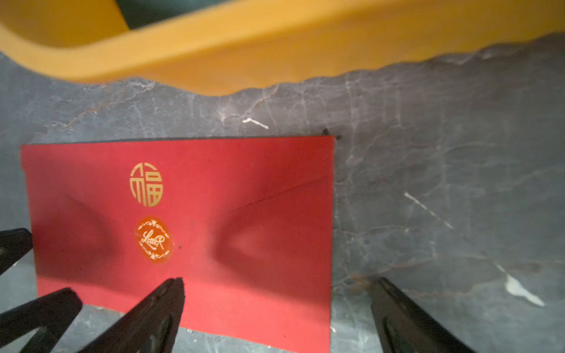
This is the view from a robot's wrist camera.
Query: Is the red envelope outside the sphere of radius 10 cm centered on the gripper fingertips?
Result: No.
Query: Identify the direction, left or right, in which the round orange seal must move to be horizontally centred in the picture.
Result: Right.
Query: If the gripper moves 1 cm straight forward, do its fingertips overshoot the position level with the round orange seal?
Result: No.
